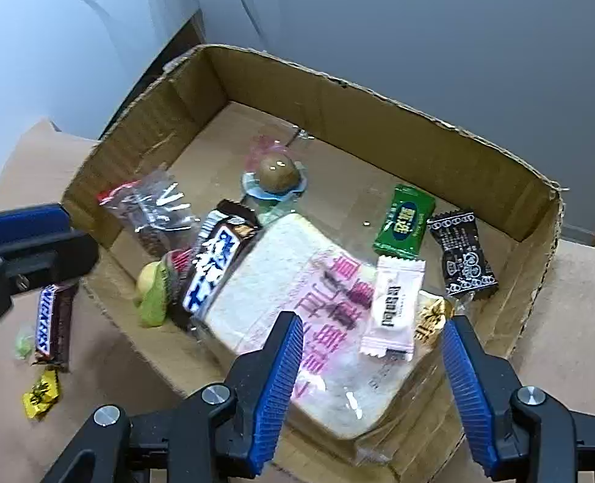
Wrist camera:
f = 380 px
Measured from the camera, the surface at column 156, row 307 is 19.7 cm away.
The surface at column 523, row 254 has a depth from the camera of 17.5 cm.
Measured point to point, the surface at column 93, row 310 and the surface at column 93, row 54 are 41.3 cm apart.
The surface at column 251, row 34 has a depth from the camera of 64.7 cm.
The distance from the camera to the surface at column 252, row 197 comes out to 24.0 cm.
